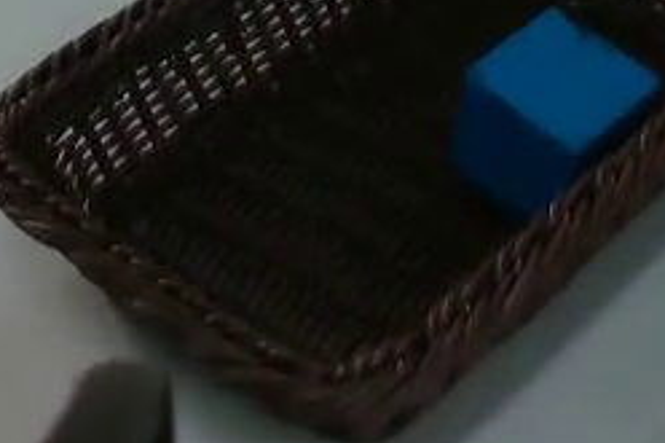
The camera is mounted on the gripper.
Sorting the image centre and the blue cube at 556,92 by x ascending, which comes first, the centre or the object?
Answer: The centre.
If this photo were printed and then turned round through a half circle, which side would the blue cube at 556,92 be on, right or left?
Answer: Left.
